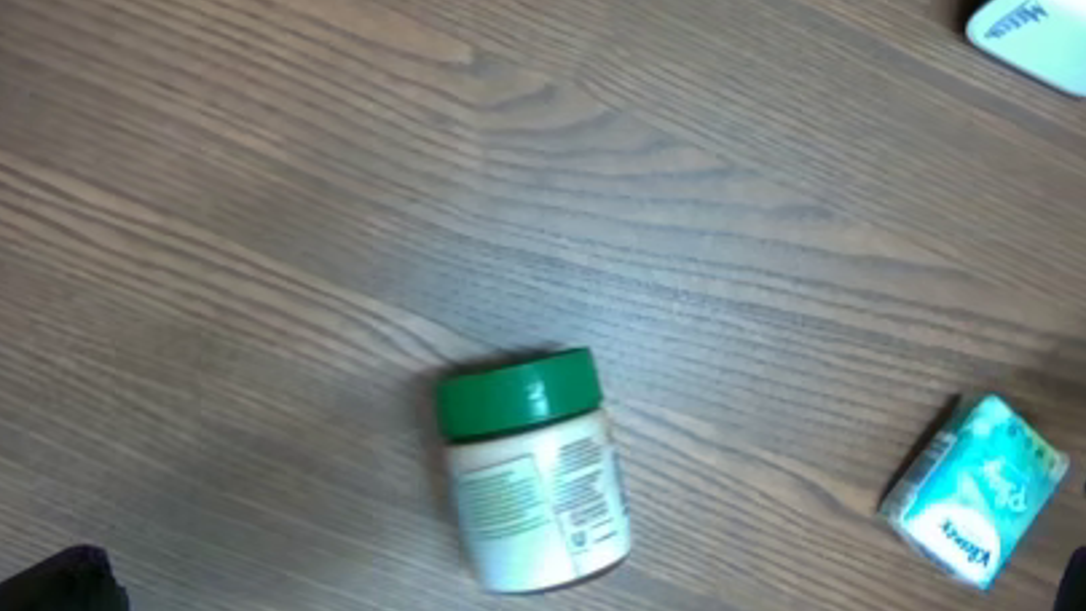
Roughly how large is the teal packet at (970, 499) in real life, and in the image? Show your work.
True span ≈ 7.4 cm
Edge pixels: (927, 553), (1028, 428)
Apparent span = √((1028 − 927)² + (553 − 428)²) = 161 px
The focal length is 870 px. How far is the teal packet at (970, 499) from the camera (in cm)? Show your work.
Distance = focal length × true span / apparent span = 870 × 7.4 / 161 = 40.0 cm
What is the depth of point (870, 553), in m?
0.41
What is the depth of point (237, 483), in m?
0.36
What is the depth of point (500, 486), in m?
0.33
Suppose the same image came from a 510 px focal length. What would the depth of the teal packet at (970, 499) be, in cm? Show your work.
Distance = focal length × true span / apparent span = 510 × 7.4 / 161 = 23.4 cm
